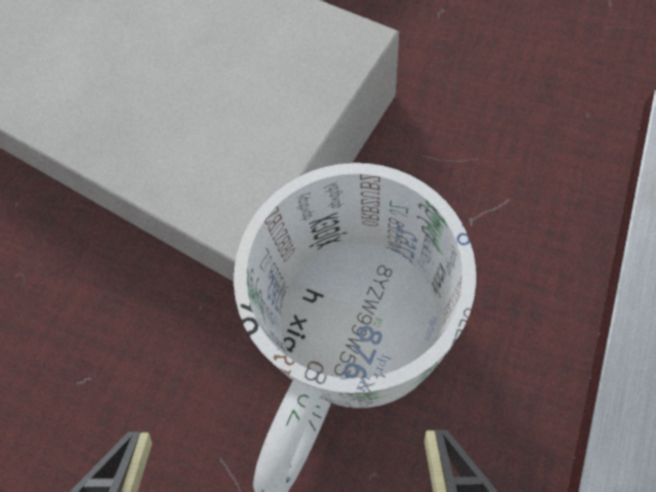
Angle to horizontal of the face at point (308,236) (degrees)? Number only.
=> 89
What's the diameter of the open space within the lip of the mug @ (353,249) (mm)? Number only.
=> 69
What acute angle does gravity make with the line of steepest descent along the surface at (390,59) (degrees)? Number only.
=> 0
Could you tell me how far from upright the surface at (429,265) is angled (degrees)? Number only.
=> 1
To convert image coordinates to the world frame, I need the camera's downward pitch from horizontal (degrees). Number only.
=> 68
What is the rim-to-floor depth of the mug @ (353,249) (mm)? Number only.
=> 62
